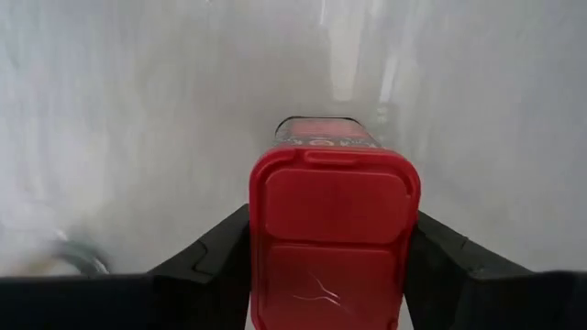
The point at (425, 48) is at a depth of 149 millimetres.
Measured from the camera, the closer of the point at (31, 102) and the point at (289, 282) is the point at (289, 282).
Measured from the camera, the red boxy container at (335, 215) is 80 millimetres away.
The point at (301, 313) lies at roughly 89 millimetres from the camera.
